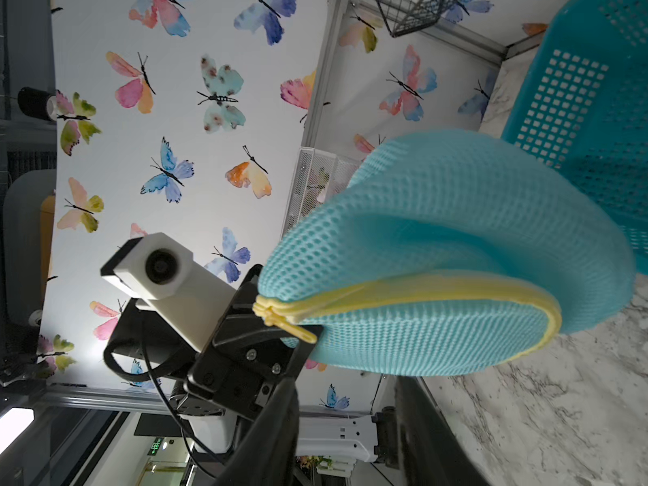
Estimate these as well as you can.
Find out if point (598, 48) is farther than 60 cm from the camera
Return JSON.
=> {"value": false}
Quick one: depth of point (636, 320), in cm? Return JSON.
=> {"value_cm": 28}
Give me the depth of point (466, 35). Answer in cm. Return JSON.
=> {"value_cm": 59}
